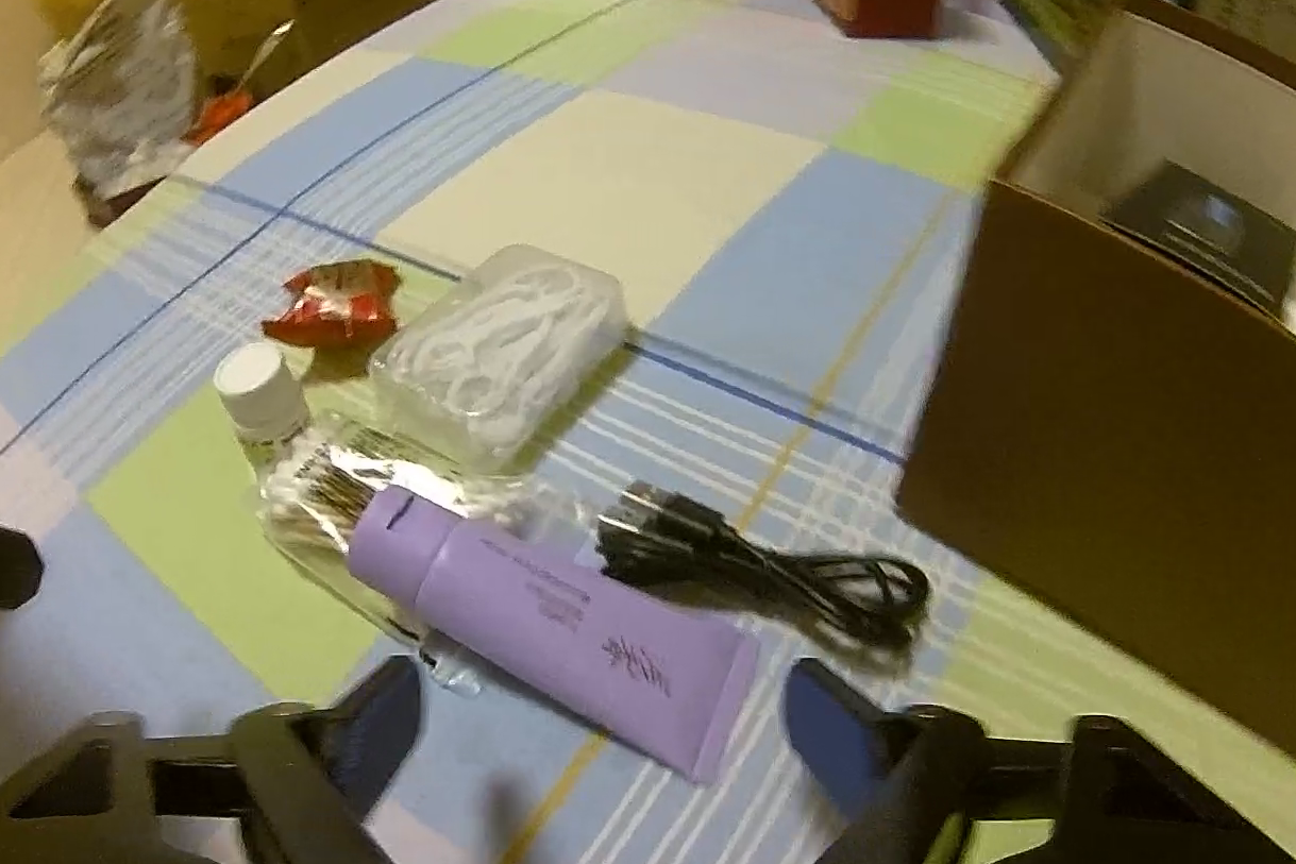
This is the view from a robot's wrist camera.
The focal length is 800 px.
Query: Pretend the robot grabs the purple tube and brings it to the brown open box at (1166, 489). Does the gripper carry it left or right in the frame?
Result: right
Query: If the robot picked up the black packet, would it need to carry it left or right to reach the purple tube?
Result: left
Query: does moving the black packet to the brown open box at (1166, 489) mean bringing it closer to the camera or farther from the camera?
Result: closer
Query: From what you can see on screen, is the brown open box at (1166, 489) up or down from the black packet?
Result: down
